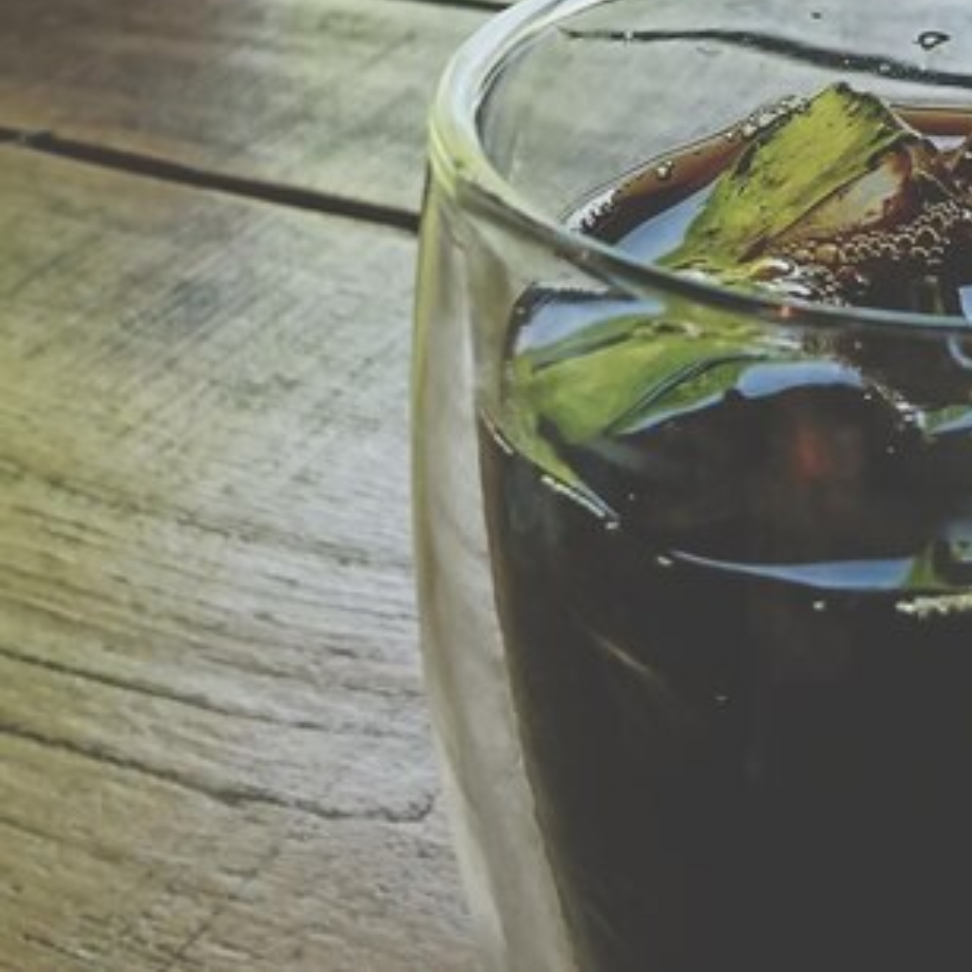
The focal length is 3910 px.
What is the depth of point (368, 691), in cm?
35.6
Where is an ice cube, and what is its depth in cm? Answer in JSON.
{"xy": [812, 188], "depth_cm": 31.4}
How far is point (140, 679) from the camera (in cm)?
35.8
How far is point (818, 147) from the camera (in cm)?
31.7
